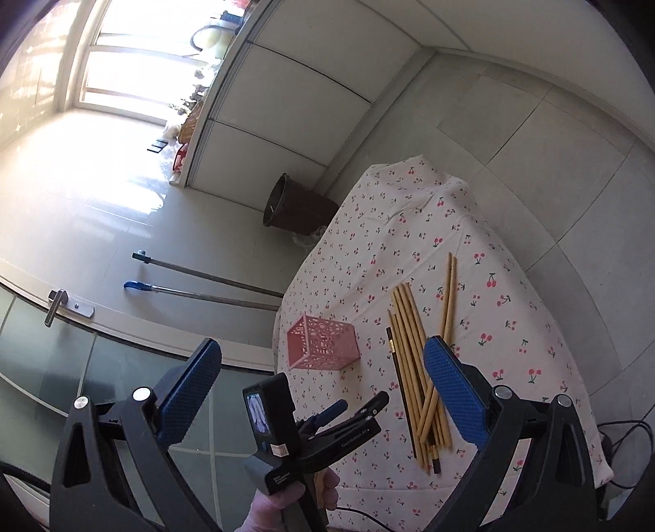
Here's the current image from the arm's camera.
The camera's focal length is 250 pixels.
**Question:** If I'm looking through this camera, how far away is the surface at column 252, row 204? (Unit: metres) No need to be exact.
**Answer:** About 1.32 m.

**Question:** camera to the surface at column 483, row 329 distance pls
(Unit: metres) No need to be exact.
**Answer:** About 0.23 m from the camera.

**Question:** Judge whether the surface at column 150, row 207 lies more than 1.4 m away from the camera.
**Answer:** No.

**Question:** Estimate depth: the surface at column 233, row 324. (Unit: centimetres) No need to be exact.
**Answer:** Around 86 cm.

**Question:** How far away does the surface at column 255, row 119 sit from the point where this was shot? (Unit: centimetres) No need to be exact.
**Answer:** Somewhere near 96 cm.

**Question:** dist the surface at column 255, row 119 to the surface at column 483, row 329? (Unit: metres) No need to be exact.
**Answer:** Estimated: 1.15 m.

